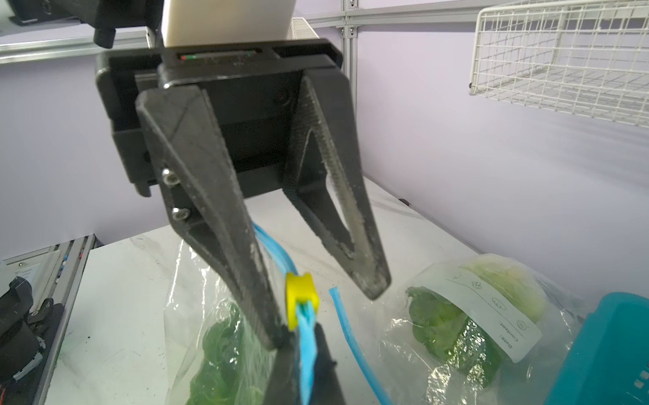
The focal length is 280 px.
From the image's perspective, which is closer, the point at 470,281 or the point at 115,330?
the point at 470,281

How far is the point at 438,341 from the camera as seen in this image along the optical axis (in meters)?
0.382

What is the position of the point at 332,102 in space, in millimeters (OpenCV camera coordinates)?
(3, -38, 113)

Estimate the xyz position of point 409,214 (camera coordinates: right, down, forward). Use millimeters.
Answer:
(196, 23, 688)

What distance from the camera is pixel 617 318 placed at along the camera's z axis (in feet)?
1.151

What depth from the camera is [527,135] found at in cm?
46.6

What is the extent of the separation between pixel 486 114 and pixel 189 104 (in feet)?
1.774

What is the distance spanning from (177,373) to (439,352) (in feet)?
1.155

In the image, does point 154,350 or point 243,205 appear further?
point 154,350

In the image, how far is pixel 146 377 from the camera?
0.397m

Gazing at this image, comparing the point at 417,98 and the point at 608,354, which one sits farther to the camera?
the point at 417,98

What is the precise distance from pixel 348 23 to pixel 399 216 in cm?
47.6

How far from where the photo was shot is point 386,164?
790 mm

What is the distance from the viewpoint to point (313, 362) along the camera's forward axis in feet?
0.255

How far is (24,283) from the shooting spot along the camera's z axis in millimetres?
372

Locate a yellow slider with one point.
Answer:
(300, 297)

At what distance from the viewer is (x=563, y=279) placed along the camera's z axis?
486 millimetres

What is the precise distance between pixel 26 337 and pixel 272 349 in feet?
1.743
